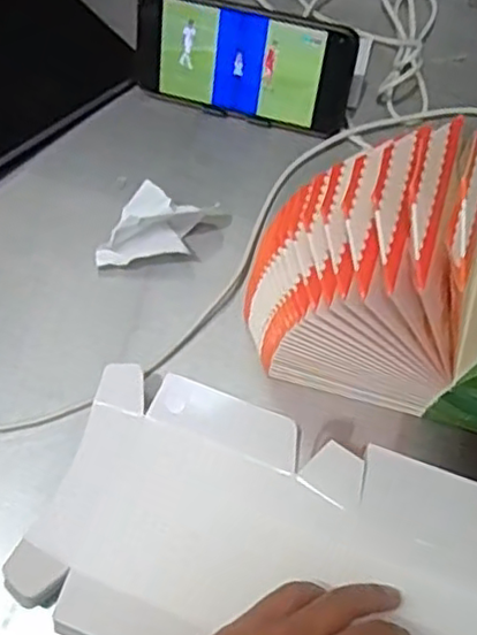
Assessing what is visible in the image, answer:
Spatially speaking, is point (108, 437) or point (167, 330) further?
point (167, 330)

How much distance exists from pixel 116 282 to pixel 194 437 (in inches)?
5.79

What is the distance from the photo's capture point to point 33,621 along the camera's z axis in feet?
1.506

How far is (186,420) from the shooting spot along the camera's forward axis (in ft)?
1.586

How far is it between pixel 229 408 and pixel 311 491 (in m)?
0.076

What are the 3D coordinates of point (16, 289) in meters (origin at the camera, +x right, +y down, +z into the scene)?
(-0.166, -0.020, 0.552)

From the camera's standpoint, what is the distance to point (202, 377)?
1.705ft

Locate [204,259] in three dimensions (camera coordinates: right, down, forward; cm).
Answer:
(-2.7, -4.5, 58.3)

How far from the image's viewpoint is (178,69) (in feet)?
1.999

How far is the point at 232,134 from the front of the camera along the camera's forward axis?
2.086 ft

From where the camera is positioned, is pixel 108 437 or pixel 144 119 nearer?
pixel 108 437

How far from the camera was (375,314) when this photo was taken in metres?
0.387

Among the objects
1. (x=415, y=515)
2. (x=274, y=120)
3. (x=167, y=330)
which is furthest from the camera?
(x=274, y=120)

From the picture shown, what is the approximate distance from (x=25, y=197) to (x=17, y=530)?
10.28 inches

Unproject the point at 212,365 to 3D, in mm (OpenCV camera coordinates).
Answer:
(-19, 35, 527)

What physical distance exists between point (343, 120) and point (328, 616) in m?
0.389

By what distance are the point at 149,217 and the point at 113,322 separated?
0.265ft

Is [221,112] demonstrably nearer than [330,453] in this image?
No

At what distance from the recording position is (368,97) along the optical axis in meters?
0.644

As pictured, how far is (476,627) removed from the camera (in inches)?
16.72

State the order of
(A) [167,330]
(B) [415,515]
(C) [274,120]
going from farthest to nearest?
(C) [274,120] > (A) [167,330] > (B) [415,515]

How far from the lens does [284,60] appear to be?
578 millimetres

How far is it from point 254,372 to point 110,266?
0.449 feet
